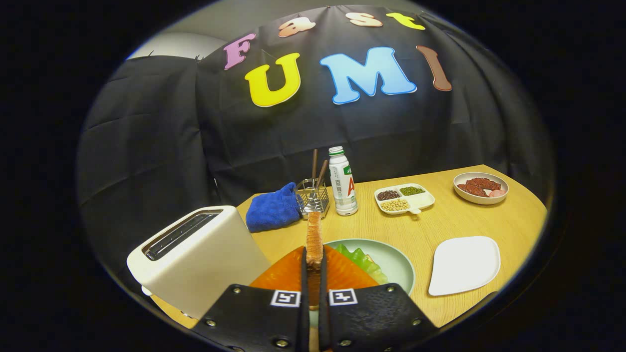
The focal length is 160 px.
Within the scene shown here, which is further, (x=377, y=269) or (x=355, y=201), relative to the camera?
(x=355, y=201)

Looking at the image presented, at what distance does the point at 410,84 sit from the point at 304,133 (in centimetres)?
51.2

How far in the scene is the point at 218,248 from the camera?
0.157 m

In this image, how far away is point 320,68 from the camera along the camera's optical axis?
1.819 ft

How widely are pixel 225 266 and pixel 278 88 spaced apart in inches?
29.85

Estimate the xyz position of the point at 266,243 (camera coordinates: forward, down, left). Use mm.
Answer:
(358, 190, 116)

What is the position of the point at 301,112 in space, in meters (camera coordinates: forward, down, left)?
(0.638, -0.305, 0.048)

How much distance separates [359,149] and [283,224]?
0.426 m

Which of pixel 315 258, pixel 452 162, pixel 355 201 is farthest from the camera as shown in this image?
pixel 452 162

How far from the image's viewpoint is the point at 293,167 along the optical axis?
72.0cm

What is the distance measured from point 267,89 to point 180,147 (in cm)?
60.9

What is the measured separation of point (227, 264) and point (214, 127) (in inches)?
35.04

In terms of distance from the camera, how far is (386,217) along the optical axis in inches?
14.40

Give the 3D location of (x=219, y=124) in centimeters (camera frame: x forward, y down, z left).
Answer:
(76.4, -33.8, 52.2)

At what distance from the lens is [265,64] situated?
0.608 meters

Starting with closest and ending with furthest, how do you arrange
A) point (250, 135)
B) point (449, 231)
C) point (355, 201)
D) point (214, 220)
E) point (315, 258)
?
point (315, 258) → point (214, 220) → point (449, 231) → point (355, 201) → point (250, 135)

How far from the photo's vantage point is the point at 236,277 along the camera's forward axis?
0.161m

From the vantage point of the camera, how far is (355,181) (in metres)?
0.665

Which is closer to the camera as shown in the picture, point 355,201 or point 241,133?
point 355,201

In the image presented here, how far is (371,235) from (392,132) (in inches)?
18.14

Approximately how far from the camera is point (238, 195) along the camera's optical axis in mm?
867

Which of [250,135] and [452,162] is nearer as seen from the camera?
[452,162]

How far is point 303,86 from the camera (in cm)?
60.1
